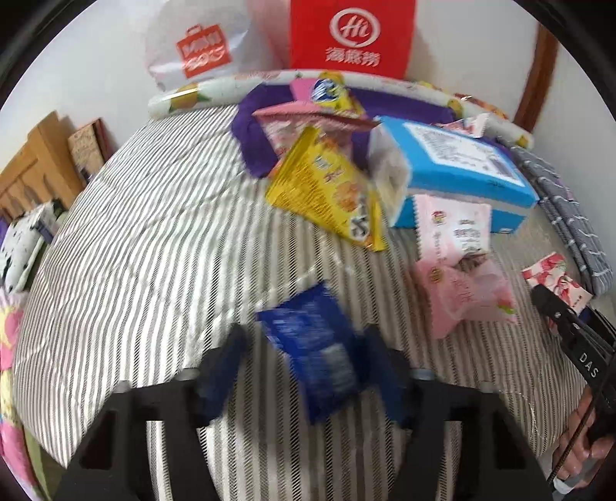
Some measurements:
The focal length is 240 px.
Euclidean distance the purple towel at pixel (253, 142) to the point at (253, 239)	0.091 meters
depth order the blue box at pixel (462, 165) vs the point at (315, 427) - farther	The blue box at pixel (462, 165)
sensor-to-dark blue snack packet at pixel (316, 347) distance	0.108 meters
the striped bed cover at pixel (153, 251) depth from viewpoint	0.152 meters
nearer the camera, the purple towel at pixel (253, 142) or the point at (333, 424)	The point at (333, 424)
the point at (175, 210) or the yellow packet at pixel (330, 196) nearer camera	The yellow packet at pixel (330, 196)
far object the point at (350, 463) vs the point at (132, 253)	The point at (132, 253)
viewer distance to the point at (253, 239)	0.158 meters
